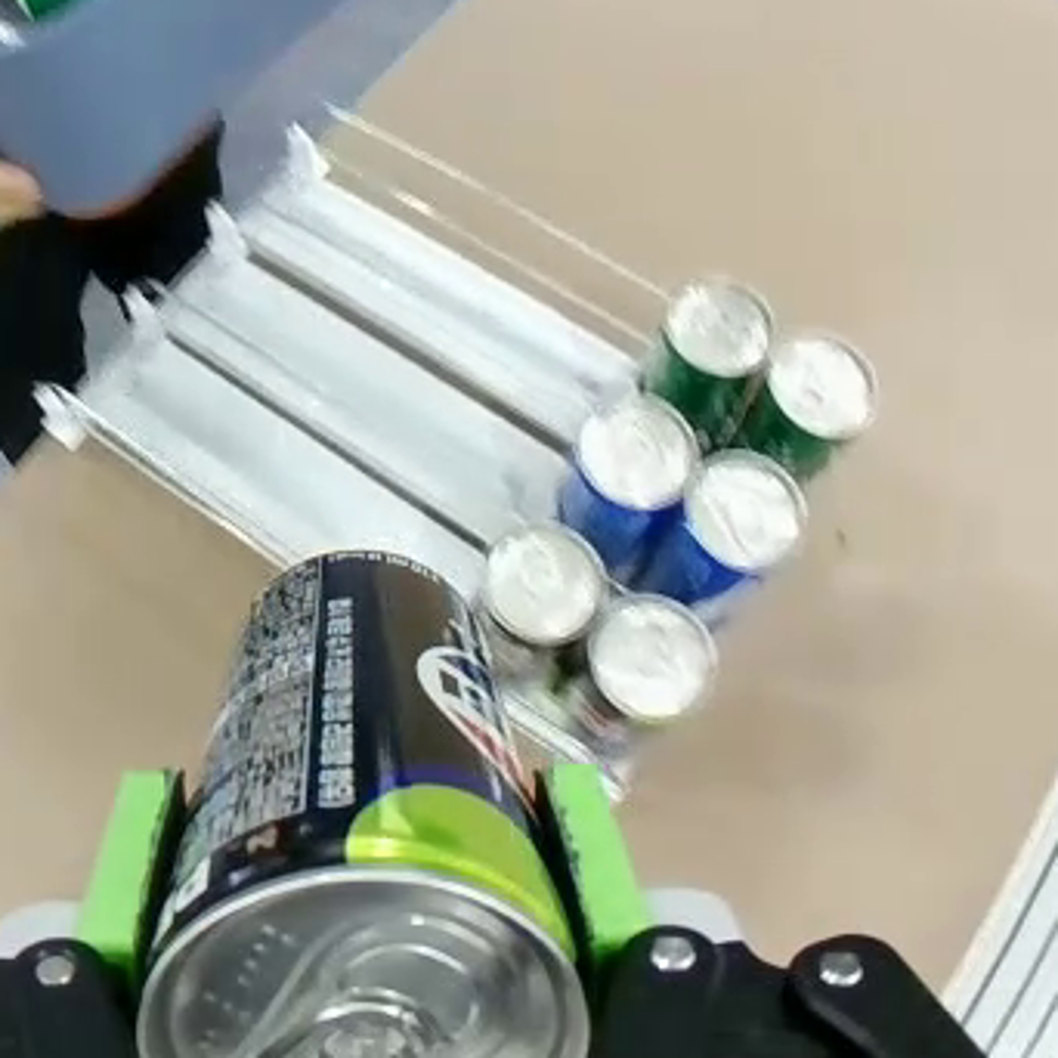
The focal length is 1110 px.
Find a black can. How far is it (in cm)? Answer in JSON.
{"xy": [366, 1010], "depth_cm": 10.5}
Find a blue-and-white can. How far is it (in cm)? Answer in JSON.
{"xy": [632, 459], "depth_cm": 46.0}
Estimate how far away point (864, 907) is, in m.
0.51
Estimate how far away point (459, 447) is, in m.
0.61
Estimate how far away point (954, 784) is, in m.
0.53
